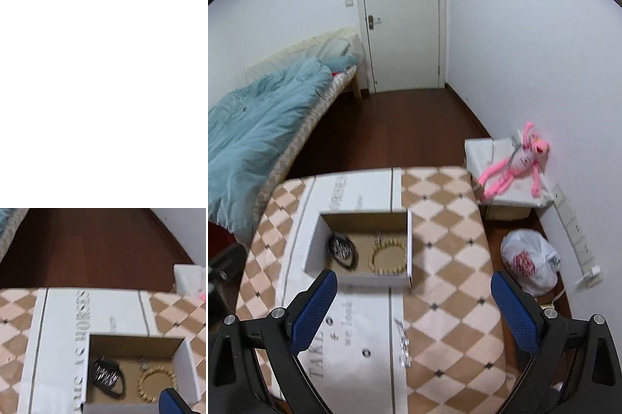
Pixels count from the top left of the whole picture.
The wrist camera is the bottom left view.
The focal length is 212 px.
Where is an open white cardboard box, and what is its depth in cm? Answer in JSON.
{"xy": [188, 370], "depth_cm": 31.3}
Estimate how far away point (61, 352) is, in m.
0.41
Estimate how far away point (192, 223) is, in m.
1.15
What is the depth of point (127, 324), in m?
0.45
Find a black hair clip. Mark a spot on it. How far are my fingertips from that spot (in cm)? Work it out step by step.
Where the fingertips would meet: pixel (73, 383), depth ≈ 13.1 cm
Black hair clip: pixel (107, 376), depth ≈ 36.1 cm
Forward = object depth - fingertip depth = 36.1 - 13.1 = 23.0 cm
Right of the fingertips ≈ 5.8 cm
Down from the fingertips ≈ 4.8 cm
Straight-line distance = √(forward² + right² + down²) = √(23.0² + 5.8² + 4.8²) = 24.2 cm
